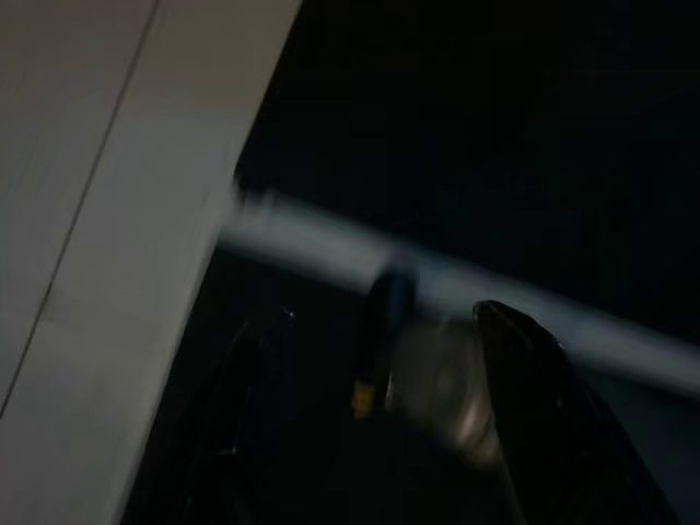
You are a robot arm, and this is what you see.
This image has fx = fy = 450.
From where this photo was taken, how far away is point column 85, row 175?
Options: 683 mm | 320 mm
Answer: 683 mm
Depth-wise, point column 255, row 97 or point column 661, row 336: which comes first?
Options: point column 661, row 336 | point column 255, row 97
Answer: point column 255, row 97
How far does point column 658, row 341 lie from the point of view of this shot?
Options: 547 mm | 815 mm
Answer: 815 mm
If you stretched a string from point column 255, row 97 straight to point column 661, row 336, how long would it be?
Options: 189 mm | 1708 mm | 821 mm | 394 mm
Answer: 821 mm
